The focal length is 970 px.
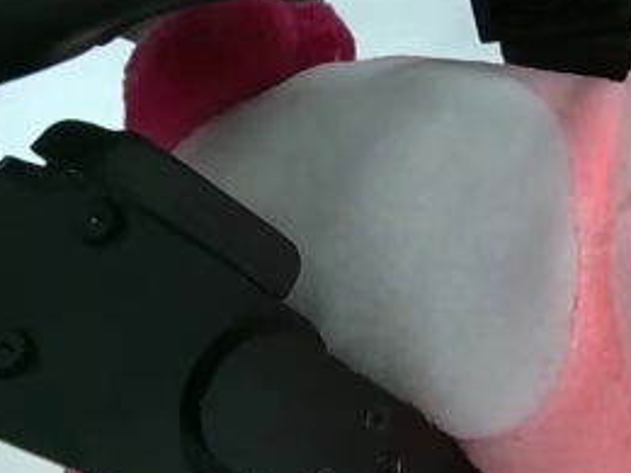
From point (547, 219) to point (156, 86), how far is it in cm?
5.4

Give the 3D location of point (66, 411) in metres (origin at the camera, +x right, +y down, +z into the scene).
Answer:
(-0.021, 0.015, 0.089)

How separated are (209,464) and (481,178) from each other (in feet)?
0.13

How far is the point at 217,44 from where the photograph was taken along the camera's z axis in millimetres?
123

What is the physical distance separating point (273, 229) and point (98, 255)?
1.9 centimetres

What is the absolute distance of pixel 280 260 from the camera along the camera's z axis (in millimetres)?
101

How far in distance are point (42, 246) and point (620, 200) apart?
0.167 feet

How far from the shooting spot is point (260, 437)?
0.316 ft

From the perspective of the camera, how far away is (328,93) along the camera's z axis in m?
0.12

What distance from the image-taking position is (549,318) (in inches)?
3.63

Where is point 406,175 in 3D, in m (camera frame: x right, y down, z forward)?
(0.010, -0.007, 0.106)

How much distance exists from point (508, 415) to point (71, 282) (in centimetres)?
4.3

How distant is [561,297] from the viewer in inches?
3.61

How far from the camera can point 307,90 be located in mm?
122

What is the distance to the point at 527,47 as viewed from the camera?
0.460ft

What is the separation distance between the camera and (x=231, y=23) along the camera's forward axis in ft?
0.41

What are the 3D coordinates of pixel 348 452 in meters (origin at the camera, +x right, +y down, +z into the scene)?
(0.004, 0.022, 0.100)
